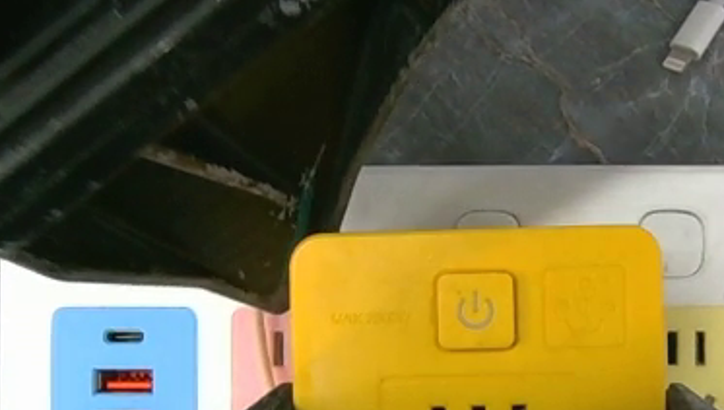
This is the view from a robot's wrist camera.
farther object (the surface at (x=362, y=105) | the surface at (x=49, y=205)): The surface at (x=362, y=105).
the surface at (x=391, y=309) z-depth: 131 millimeters.
range to the surface at (x=280, y=86): 131 millimeters.
depth of the surface at (x=4, y=96): 107 millimeters.
Euclidean distance the surface at (x=280, y=86) to the surface at (x=385, y=22): 19 millimeters.
the surface at (x=499, y=342) depth: 126 millimeters.
range to the surface at (x=385, y=22): 125 millimeters.
